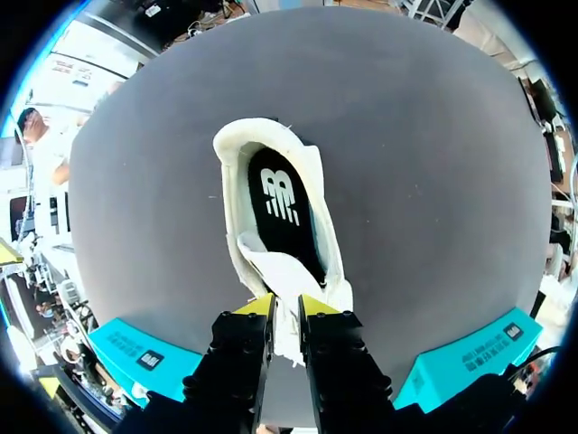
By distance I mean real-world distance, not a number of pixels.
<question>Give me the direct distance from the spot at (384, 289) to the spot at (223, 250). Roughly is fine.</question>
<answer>221 mm</answer>
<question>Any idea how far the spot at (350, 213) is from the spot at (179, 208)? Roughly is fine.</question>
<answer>237 mm</answer>
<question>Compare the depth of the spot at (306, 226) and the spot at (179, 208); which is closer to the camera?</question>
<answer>the spot at (306, 226)</answer>
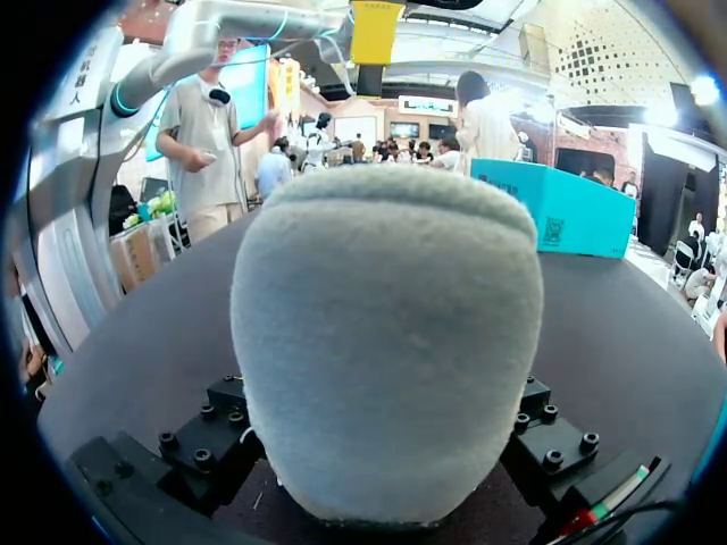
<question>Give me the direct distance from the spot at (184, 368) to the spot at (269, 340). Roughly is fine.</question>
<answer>168 mm</answer>
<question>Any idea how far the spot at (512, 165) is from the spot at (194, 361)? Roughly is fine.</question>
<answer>532 mm</answer>
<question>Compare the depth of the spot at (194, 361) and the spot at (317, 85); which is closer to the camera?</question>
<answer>the spot at (194, 361)</answer>
